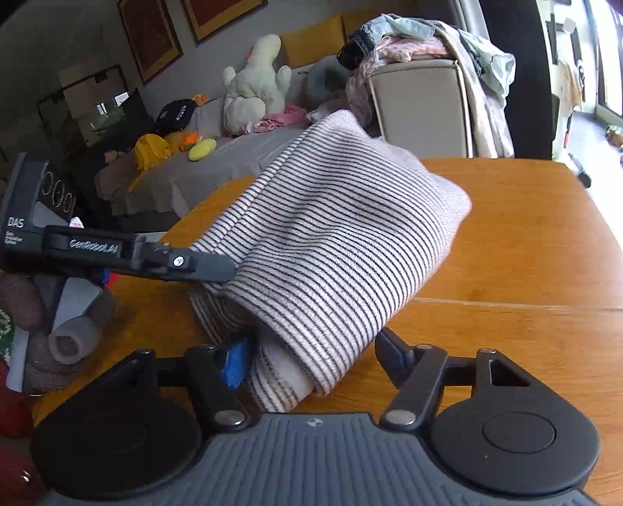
Query: Checking: how far is the table near (525, 234) from my camera right now? Round it.
Result: About 8 in.
Query: Checking: how far is the grey sofa near (233, 164) from my camera right now? Round it.
Result: About 42 in.
Query: Checking: how far is the beige chair near (420, 105) from my camera right now? Round it.
Result: About 24 in.
Query: Checking: how far is the surface at (517, 69) from my camera right now? Round it.
Result: About 28 in.
Query: Checking: how far is the surface at (125, 101) from my camera right now? Round it.
Result: About 84 in.
Query: Checking: how far is the surface at (289, 102) from my camera right now? Round it.
Result: About 52 in.
Query: depth from camera for the surface at (200, 47)
Round it.
Result: About 63 in.
